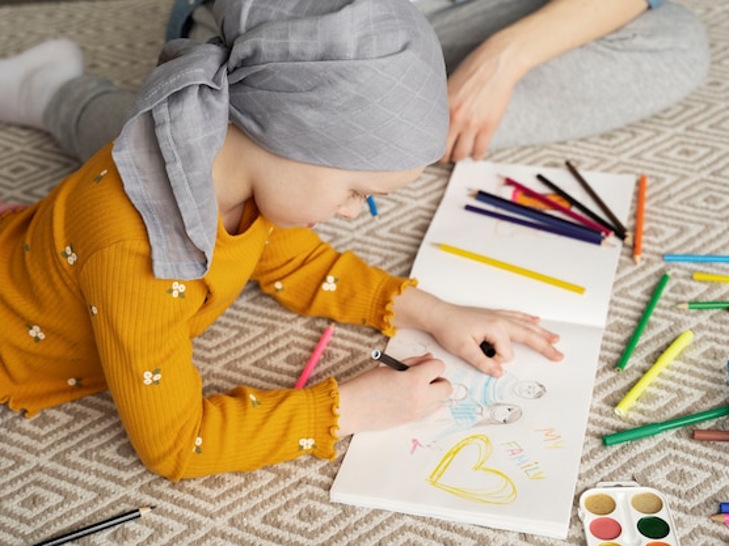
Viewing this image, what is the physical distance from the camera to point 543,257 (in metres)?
1.24

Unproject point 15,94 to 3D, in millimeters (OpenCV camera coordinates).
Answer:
(-542, -276, 1552)

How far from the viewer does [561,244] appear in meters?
1.26

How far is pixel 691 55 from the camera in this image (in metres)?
1.55

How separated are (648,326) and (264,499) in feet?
1.59

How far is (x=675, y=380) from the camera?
1.07 m

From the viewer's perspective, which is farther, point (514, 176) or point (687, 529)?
point (514, 176)

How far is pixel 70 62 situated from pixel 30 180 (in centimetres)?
21

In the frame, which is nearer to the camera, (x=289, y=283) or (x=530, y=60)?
(x=289, y=283)

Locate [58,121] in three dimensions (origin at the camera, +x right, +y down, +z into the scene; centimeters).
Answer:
(-45, -23, 148)

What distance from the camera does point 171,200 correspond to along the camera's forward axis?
0.90m

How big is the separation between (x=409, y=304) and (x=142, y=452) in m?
0.34

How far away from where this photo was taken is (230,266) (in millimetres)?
1014

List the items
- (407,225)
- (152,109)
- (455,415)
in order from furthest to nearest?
(407,225) → (455,415) → (152,109)

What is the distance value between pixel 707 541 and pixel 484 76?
2.32ft

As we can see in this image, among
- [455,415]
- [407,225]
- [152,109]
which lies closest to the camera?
[152,109]

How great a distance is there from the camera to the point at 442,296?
1188mm

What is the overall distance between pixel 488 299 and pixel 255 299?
0.28m

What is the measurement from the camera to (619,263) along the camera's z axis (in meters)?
1.24

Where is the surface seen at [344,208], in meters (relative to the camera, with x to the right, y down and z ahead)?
(-0.02, -0.06, 0.96)

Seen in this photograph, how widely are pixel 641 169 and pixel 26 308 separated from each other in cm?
86

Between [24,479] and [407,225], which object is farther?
[407,225]

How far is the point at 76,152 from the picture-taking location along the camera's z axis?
146cm
